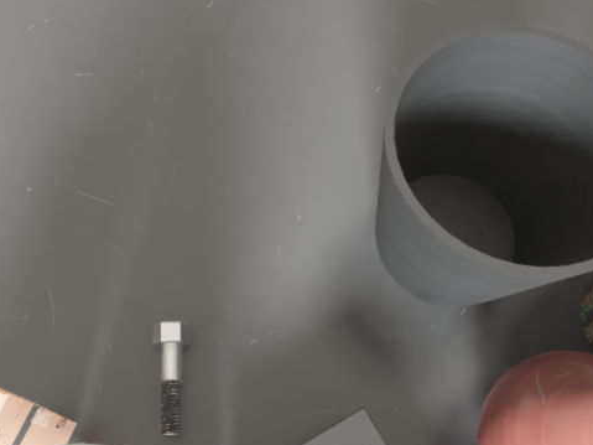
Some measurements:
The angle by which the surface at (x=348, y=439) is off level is 0°.
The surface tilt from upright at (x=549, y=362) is 26°.
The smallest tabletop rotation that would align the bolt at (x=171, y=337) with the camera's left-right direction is 87°.
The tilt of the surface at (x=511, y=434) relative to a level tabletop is 61°.
